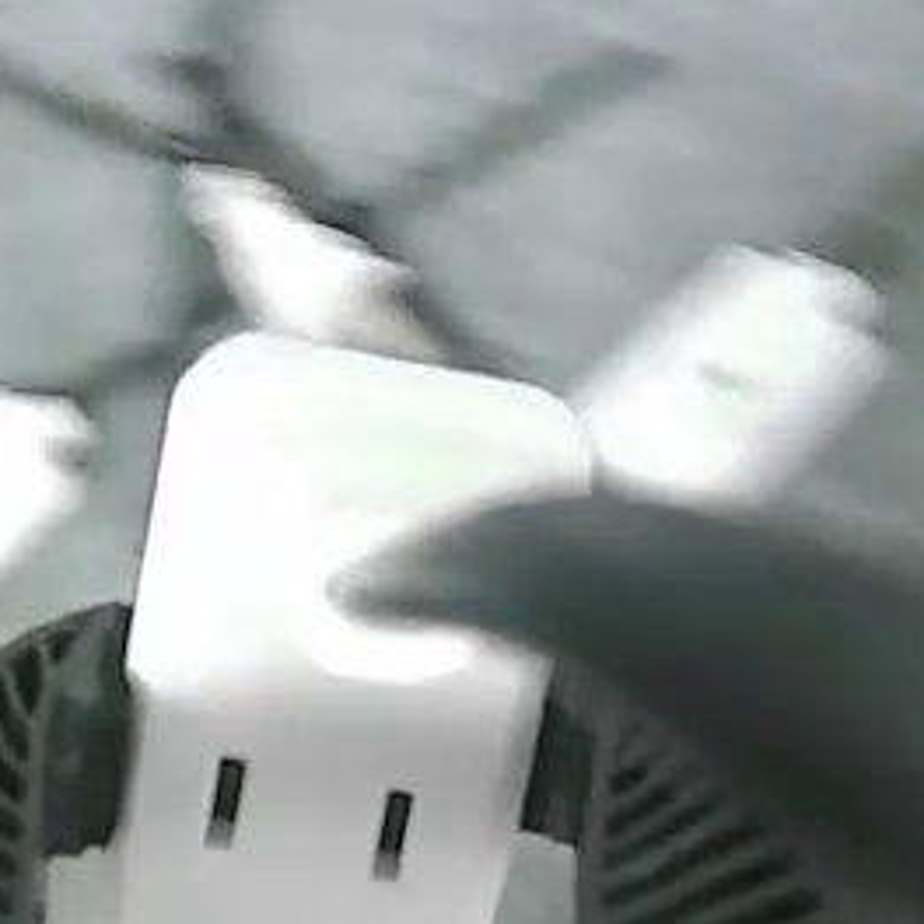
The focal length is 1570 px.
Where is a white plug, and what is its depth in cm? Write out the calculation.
Location: (302, 869)
Opposite edges: (129, 685), (527, 765)
Span in pixels = sqrt((527 - 129)^2 + (765 - 685)^2) = 406 px
Real span ≈ 3.1 cm
Depth = focal length * real span / span in pixels = 1570 * 3.1 / 406 = 12.0 cm
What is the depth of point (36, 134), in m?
0.299
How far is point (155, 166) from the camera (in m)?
0.300
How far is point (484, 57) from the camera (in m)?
0.306
